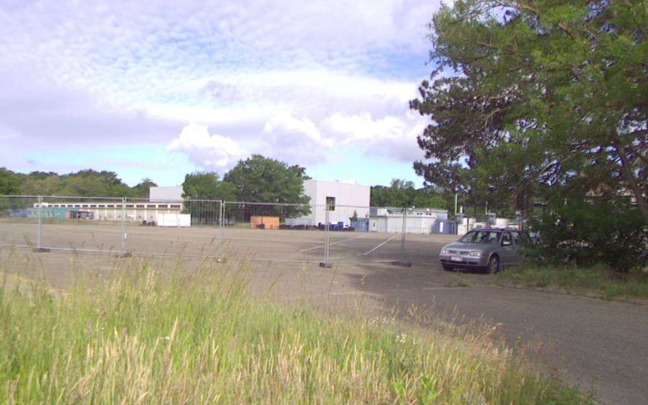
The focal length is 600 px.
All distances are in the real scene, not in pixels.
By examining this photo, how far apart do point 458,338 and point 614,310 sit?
510cm

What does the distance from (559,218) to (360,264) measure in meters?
6.35

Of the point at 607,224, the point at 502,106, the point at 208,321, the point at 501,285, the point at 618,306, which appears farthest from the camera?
the point at 502,106

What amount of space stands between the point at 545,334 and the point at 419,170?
1625 centimetres

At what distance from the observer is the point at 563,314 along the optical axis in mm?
10659

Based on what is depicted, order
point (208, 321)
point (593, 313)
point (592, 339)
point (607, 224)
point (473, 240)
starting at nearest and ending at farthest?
point (208, 321)
point (592, 339)
point (593, 313)
point (607, 224)
point (473, 240)

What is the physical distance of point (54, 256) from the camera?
62.4ft

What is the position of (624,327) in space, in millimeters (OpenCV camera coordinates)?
(4538, 1850, 9635)

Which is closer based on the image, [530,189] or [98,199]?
[98,199]

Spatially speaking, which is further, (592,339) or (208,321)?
(592,339)

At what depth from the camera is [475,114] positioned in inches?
951

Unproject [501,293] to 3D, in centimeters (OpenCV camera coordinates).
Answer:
(398, 199, 1409)

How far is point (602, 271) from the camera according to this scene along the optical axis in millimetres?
15350

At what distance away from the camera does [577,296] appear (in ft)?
46.5

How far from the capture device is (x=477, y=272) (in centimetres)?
1930

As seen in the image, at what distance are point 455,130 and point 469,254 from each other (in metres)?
5.99

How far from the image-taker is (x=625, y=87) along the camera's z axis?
14.1 m

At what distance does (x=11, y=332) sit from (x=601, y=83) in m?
13.1

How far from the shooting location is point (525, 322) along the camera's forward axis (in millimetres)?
9616

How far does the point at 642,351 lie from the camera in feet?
25.8

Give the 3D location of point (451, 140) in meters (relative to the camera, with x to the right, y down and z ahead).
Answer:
(4.88, -2.28, 24.27)

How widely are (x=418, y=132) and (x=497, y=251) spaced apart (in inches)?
338
